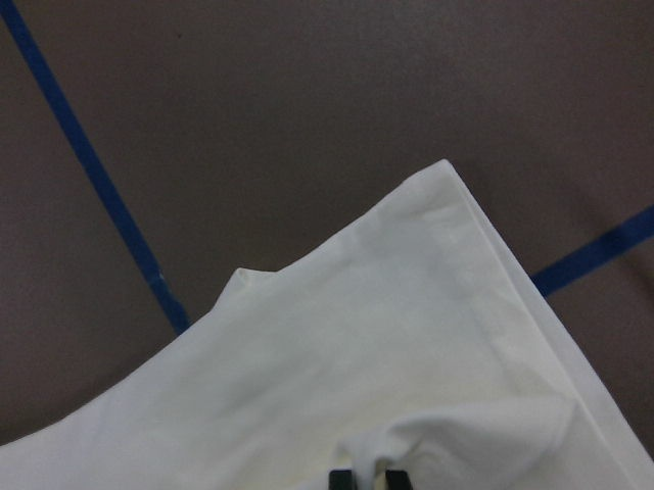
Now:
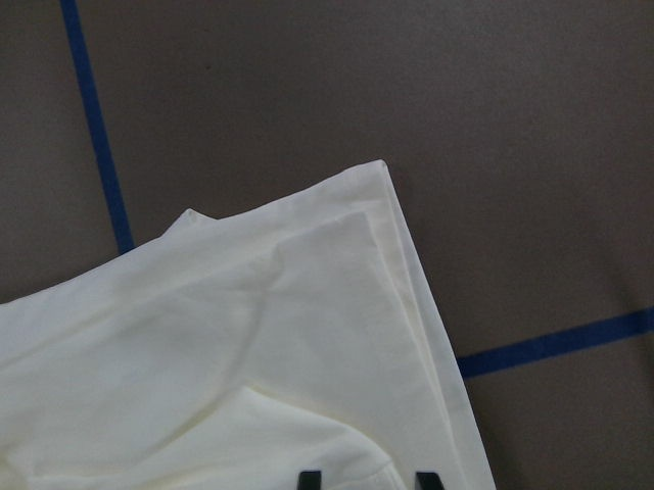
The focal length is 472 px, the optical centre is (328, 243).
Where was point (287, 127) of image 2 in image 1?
[282, 61]
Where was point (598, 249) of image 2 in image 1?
out of view
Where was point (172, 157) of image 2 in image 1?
[166, 133]
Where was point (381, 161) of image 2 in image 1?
moved
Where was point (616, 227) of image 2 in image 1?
out of view
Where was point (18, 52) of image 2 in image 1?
out of view
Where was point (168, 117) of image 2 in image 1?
[150, 92]
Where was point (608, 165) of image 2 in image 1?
out of view
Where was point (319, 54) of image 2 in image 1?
out of view
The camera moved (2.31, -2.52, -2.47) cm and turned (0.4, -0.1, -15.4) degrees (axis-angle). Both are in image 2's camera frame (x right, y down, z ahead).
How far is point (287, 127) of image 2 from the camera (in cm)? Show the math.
Match in image 1: (282, 61)
Lens distortion: small
Corrected for the turn = (282, 61) rotated by (-0.4, 0.1, 15.4) degrees = (332, 59)
Disparity in y = 59 - 127 = -68 px
Pixels from centre = 59 - 243 = -184 px
Depth = (focal length * move down - pixels from centre * move ahead) / disparity = (472 * (-2.52) - (-184) * (-2.47)) / (-68) = (-1189.44 - 454.48) / (-68) = -1643.92 / (-68) = 24.2 cm
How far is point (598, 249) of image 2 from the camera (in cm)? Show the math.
Match in image 1: out of view, so can't triangulate
Depth by eye ~ 20.9 cm
